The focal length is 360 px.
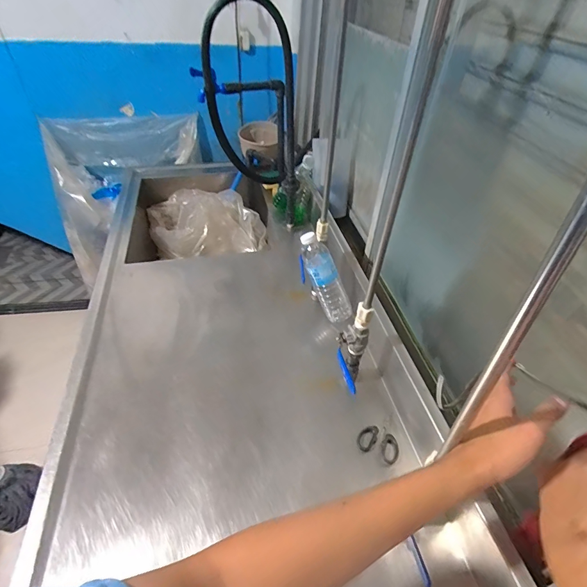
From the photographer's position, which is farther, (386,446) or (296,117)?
(296,117)

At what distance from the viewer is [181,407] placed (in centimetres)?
68.3

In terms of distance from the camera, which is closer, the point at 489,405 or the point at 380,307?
the point at 489,405

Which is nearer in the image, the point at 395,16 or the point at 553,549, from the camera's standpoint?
the point at 553,549

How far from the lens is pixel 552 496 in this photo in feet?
1.109

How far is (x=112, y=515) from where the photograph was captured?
1.792 ft

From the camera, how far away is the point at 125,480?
1.920ft

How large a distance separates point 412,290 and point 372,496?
0.533 metres

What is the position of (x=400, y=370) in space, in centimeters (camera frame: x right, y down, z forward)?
(20.4, 14.7, 68.2)

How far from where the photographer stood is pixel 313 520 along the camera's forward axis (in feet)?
1.061

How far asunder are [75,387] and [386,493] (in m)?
0.640

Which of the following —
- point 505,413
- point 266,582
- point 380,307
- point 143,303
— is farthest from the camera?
point 143,303

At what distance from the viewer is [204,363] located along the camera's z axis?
0.764 m

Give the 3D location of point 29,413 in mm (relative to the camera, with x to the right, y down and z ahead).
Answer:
(-1174, 532, 1600)

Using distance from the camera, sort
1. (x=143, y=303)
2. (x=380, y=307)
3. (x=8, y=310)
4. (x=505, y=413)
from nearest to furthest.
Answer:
(x=505, y=413) → (x=380, y=307) → (x=143, y=303) → (x=8, y=310)

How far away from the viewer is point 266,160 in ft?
4.416

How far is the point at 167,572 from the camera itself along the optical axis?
28.9 centimetres

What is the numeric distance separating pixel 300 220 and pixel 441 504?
92.6 cm

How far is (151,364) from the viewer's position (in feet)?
2.498

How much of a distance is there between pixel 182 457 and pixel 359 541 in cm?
38.8

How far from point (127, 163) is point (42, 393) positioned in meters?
1.135

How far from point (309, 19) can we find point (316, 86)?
201 millimetres

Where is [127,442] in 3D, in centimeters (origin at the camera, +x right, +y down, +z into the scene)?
(-29.0, 26.1, 62.9)
